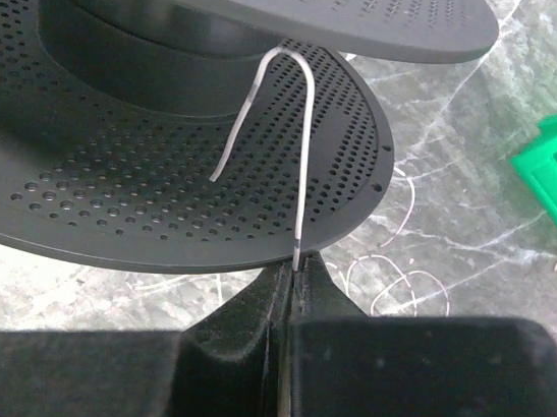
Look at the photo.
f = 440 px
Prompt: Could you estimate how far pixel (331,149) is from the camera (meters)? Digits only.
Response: 0.167

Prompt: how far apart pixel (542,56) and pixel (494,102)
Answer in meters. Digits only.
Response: 0.063

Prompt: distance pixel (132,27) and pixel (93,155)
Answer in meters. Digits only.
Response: 0.038

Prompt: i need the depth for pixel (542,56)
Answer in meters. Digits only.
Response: 0.365

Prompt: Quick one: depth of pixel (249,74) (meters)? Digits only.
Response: 0.151

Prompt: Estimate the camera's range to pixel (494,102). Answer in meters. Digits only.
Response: 0.363

